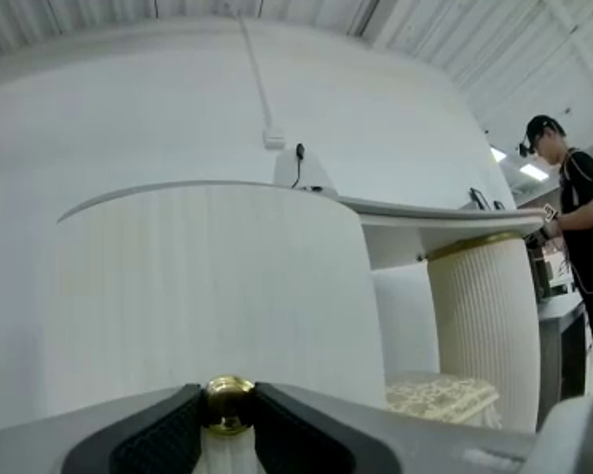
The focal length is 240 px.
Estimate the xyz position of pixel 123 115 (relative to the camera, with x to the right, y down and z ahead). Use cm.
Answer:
(-74.3, -58.7, 86.5)

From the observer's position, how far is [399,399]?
1.347 feet

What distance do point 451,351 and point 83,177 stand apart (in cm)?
136.7

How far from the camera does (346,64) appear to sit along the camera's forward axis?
4.977 ft

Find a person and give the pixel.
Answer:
[579, 229]

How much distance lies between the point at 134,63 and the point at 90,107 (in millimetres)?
401

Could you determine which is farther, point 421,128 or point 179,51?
point 421,128

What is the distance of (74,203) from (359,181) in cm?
121.0

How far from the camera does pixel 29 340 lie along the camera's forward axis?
1.477 ft

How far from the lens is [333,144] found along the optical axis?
45.79 inches

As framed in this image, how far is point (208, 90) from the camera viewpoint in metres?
1.059

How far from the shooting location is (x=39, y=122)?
2.331 feet

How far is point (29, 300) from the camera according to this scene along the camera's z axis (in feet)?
1.619

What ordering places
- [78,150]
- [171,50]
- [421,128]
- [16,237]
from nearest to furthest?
[16,237] < [78,150] < [171,50] < [421,128]

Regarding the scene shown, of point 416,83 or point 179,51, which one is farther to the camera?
point 416,83

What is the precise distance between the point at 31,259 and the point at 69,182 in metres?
0.345

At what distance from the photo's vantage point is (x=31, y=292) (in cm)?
50.4

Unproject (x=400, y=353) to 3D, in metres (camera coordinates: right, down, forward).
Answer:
(0.436, 0.447, 0.901)
